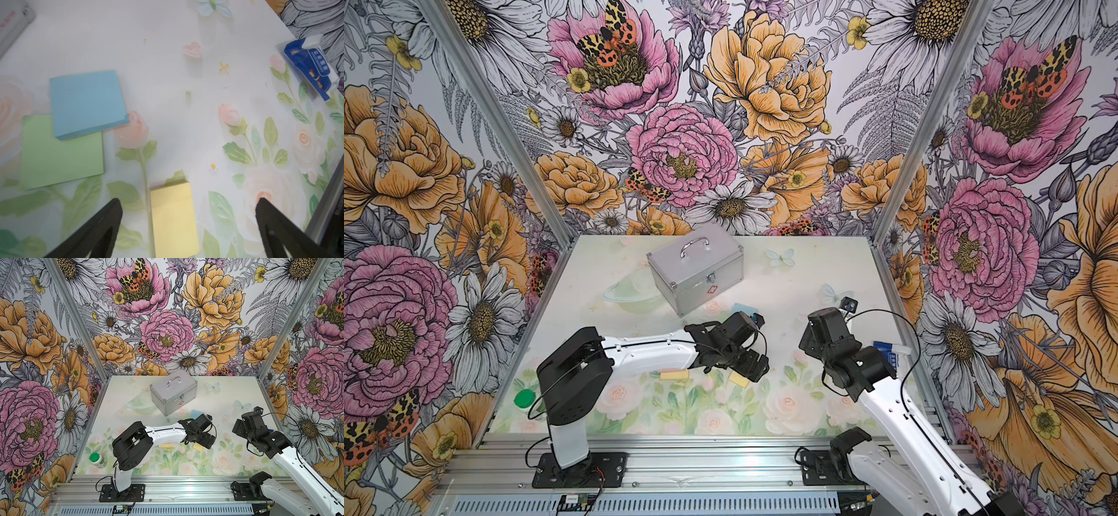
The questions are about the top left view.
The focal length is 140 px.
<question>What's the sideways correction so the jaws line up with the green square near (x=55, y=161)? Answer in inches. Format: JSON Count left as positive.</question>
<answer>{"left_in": 6.2}</answer>
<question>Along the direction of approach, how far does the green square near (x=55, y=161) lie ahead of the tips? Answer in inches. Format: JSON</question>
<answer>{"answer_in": 2.8}</answer>
